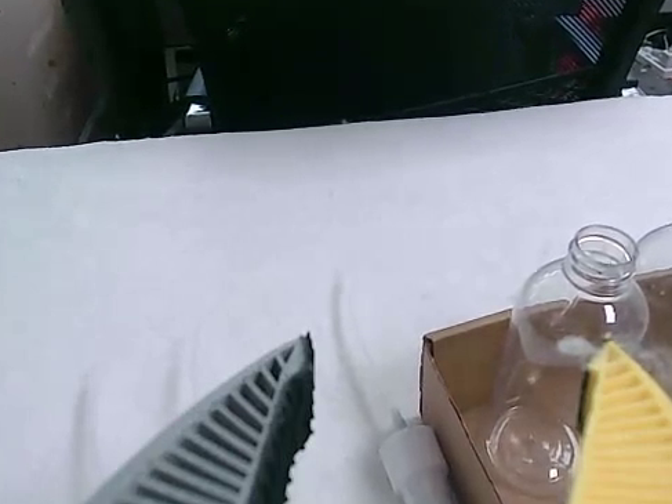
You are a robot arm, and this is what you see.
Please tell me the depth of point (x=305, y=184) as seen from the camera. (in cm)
41 cm.

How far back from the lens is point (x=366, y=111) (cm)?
63 cm.

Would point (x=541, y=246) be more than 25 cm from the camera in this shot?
Yes.

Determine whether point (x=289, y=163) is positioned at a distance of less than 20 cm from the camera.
No.

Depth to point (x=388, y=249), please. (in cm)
36 cm.

